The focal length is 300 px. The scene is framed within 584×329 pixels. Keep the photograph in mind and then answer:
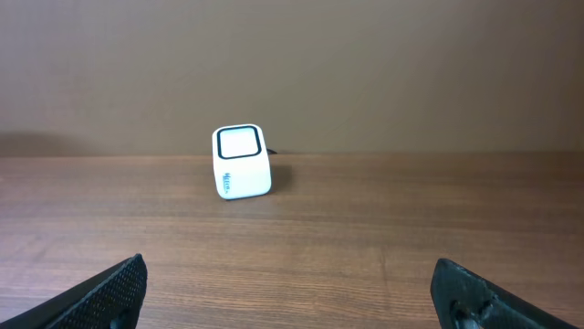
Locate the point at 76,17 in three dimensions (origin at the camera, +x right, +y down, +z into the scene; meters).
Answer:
(-0.407, -0.279, 0.561)

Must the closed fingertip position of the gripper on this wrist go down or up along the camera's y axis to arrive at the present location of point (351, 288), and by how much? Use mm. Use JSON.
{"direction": "down", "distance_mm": 98}

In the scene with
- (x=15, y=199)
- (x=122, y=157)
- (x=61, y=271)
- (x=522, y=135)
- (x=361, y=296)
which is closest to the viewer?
(x=361, y=296)

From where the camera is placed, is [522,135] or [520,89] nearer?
[520,89]

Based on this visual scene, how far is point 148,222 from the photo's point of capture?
44.5 centimetres

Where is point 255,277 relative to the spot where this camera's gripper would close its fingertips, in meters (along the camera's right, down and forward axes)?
(-0.038, 0.095, 0.242)

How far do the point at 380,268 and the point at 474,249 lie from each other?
12.5cm

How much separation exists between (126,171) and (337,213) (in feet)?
1.463

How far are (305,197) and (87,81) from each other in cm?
52.6

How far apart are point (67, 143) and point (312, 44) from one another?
615 mm

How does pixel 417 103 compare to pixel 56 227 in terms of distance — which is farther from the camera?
pixel 417 103

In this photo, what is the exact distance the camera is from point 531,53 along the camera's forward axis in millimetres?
500

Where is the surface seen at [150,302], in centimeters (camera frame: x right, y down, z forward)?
(-14.8, 14.8, 31.4)

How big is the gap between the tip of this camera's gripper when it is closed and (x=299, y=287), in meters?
0.246

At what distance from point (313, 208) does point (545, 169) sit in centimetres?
42.6

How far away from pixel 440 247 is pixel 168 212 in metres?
0.391

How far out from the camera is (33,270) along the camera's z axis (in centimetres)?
36.4

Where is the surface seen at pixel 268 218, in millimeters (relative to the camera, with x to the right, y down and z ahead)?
(-30, 81, 436)

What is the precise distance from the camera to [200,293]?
320mm

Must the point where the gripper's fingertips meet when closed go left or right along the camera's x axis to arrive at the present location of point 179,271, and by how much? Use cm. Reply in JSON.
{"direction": "left", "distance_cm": 13.0}

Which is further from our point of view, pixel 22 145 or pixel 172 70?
pixel 22 145

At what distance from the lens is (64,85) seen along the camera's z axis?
63.0 centimetres

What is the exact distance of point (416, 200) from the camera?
1.496 feet

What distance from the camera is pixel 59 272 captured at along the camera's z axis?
14.10 inches

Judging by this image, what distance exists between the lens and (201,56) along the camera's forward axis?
56.8 cm

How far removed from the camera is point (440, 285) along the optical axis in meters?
0.090

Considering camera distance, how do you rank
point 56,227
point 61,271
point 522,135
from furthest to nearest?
point 522,135 → point 56,227 → point 61,271
